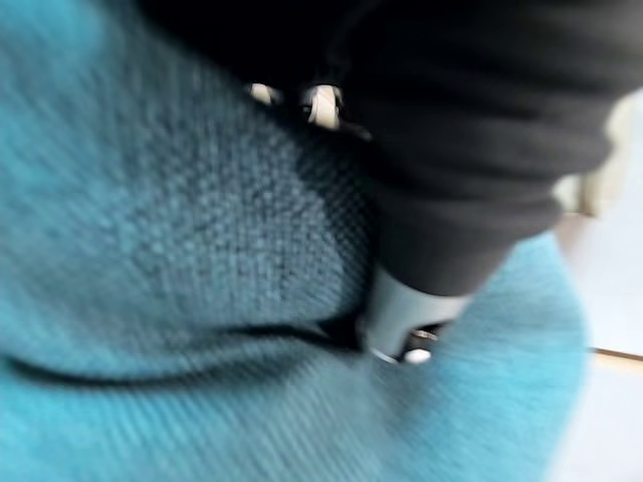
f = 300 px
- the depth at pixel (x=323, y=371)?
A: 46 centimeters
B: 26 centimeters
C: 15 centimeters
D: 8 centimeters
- D
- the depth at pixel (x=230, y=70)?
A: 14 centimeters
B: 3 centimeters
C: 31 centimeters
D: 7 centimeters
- D
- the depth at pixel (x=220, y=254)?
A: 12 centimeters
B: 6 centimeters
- B
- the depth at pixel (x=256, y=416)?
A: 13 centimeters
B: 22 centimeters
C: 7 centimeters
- C
